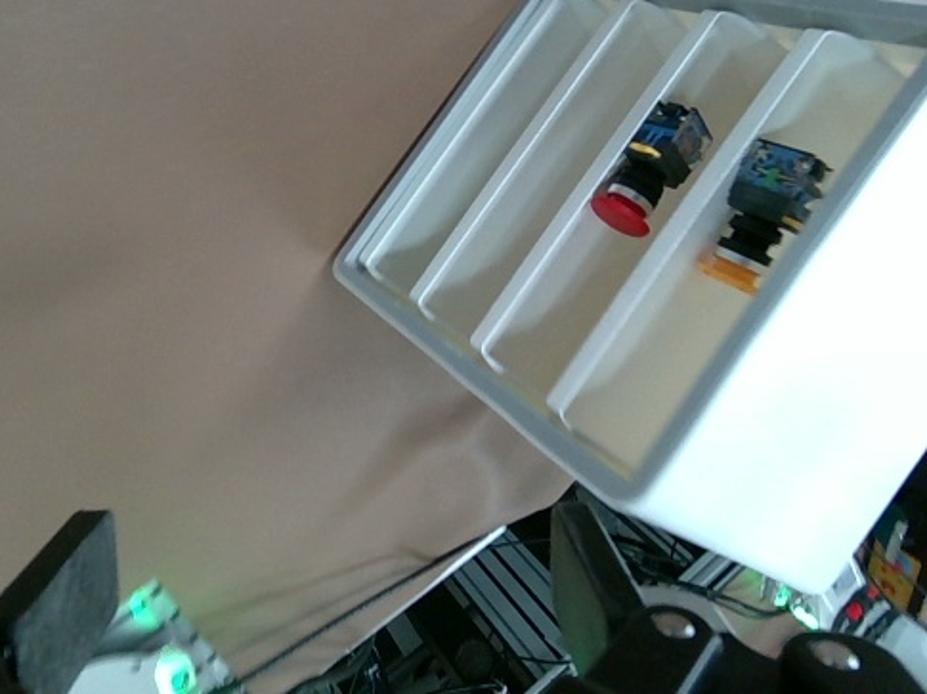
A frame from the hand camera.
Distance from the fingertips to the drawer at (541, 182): three hundred forty-six millimetres.
